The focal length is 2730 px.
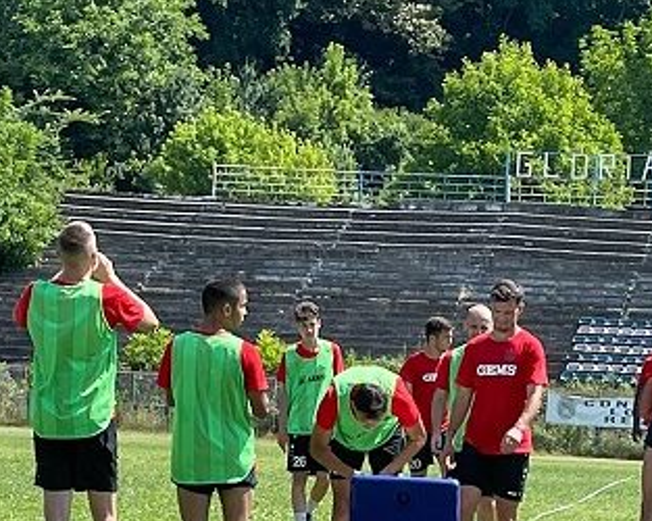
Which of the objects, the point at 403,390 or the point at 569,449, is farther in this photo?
the point at 569,449

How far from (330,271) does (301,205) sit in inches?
240

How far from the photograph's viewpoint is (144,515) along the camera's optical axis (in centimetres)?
2707

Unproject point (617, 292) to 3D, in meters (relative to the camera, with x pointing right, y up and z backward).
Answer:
(7.52, -0.83, -70.31)

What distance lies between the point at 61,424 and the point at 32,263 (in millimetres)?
59457

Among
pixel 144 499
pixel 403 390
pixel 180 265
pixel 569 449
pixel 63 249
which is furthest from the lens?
pixel 180 265

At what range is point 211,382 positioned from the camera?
15542mm

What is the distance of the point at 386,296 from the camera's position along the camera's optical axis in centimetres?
7135

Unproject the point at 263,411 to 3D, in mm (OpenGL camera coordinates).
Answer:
(-351, -848, -15352)

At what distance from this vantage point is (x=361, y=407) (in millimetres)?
17648

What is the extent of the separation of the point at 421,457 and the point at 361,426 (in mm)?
2054

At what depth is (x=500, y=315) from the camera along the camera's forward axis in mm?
17754

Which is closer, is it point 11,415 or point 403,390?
point 403,390

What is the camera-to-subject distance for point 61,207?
257 feet

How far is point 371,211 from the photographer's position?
7726cm

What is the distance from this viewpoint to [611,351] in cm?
6563

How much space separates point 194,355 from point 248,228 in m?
61.3

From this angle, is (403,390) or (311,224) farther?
(311,224)

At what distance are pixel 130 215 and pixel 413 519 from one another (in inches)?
2416

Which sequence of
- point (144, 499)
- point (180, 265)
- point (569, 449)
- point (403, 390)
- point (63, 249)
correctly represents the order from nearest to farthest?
point (63, 249)
point (403, 390)
point (144, 499)
point (569, 449)
point (180, 265)

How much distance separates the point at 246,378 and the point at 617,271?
2240 inches

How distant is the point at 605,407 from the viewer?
54559 millimetres

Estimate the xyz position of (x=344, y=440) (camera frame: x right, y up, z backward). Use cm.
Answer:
(13, -121, -1834)
